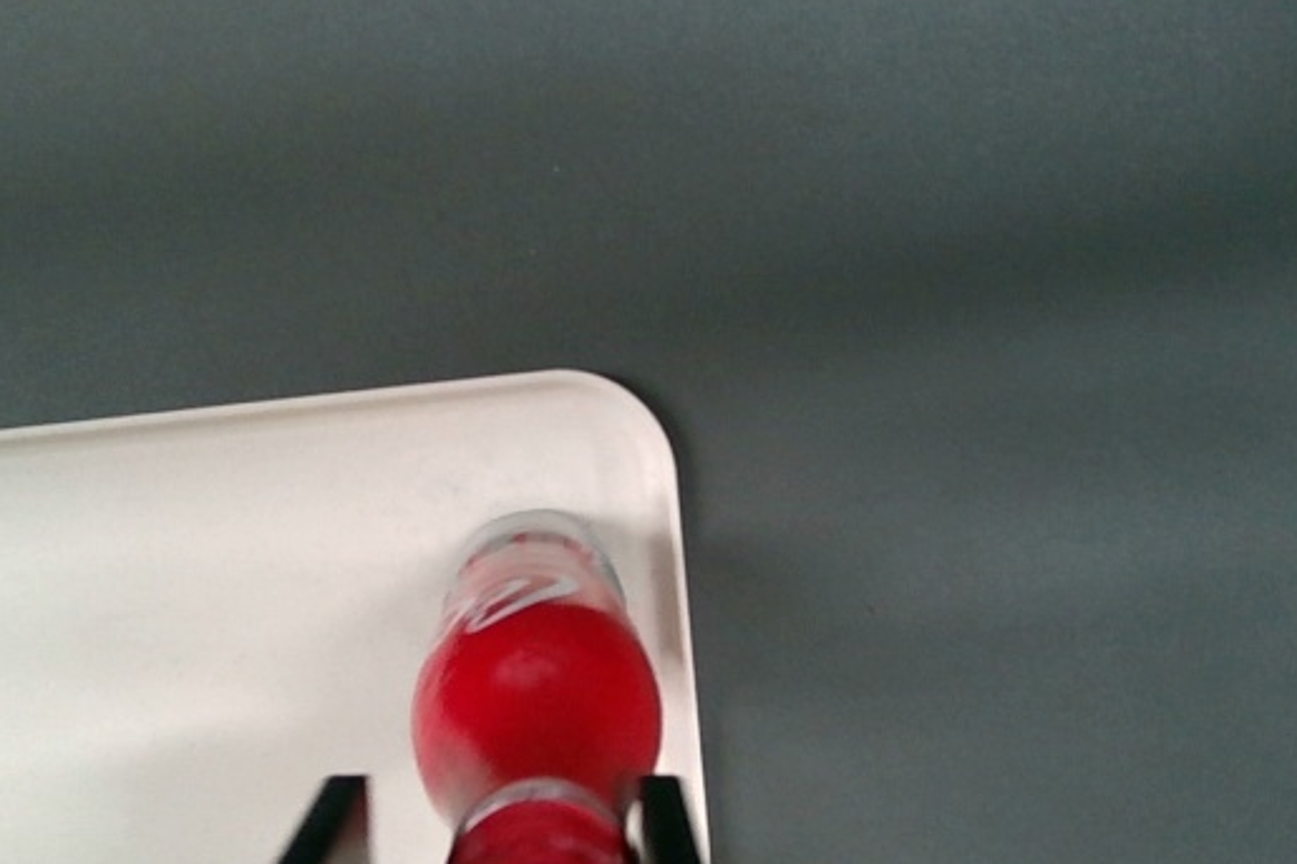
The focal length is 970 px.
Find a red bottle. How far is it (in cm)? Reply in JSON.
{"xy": [535, 726], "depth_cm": 16.1}
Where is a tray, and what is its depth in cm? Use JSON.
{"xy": [54, 668], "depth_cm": 30.7}
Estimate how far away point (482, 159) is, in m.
0.291
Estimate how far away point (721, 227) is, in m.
0.292
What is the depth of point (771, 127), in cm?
28.9
